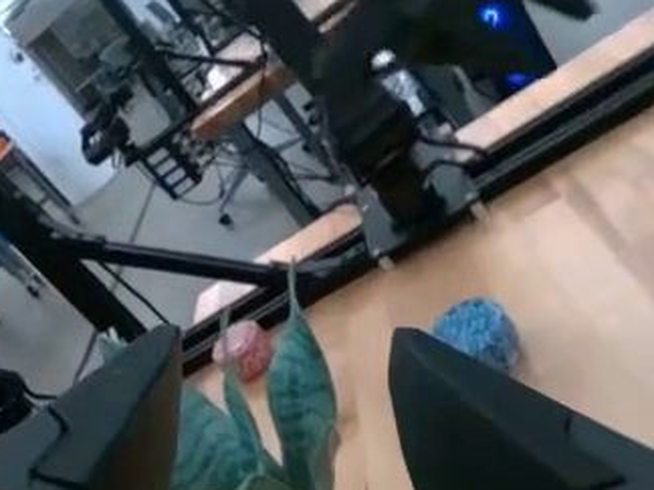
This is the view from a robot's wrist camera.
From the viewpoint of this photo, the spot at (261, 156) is 203.1 cm away.
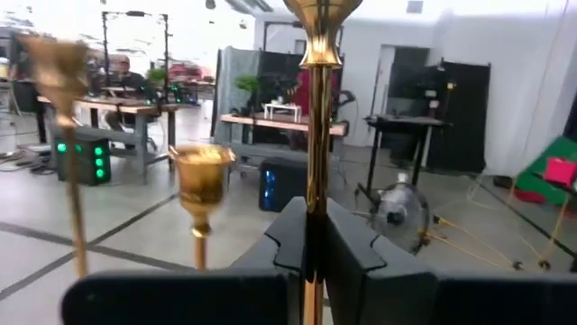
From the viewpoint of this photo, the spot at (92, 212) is 248.8 cm away.
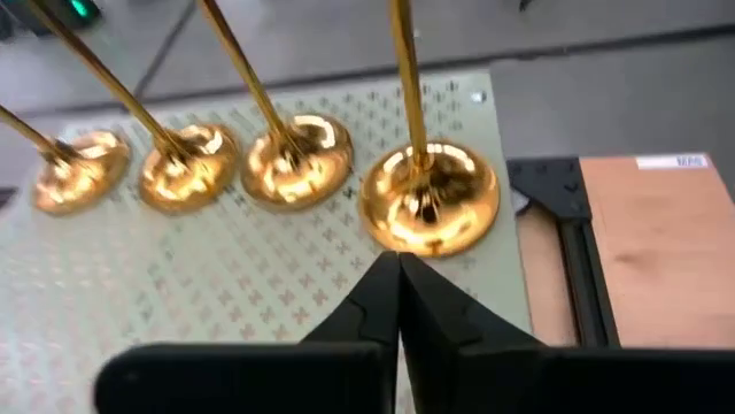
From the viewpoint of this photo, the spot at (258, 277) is 18.0 cm away.
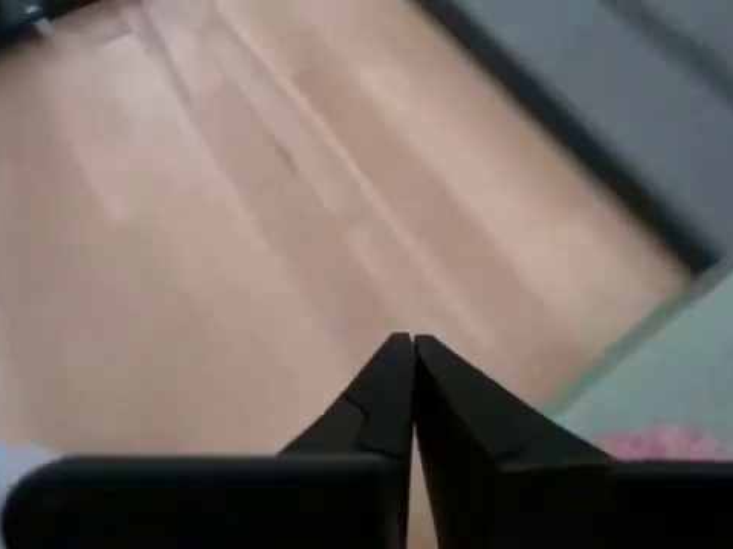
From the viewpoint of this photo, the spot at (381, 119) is 41.7 cm away.
